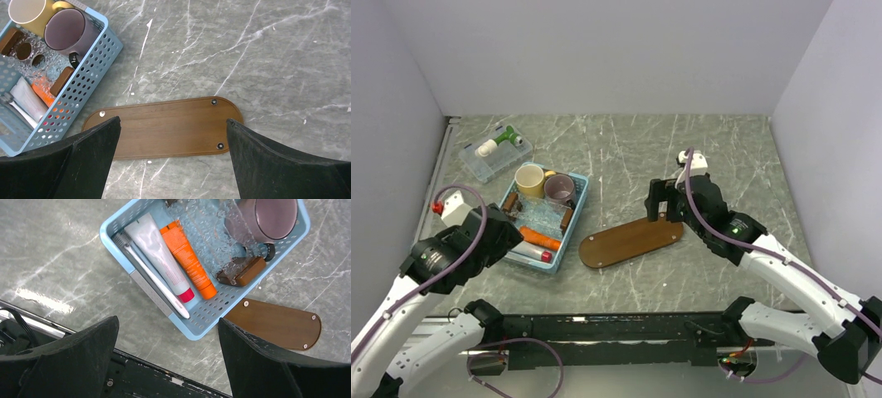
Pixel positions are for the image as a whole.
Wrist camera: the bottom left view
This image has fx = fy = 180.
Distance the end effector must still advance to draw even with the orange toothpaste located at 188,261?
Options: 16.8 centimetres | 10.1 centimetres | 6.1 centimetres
16.8 centimetres

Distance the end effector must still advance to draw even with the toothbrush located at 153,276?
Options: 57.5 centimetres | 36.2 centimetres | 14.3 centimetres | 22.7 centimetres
14.3 centimetres

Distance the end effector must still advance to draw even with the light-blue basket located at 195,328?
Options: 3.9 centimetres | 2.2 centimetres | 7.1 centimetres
7.1 centimetres

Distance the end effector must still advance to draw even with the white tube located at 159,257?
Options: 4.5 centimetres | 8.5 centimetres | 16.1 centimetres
16.1 centimetres

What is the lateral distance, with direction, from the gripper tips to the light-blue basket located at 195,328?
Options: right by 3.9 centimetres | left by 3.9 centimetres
right by 3.9 centimetres

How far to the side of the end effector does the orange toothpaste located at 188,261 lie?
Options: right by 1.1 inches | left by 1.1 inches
right by 1.1 inches

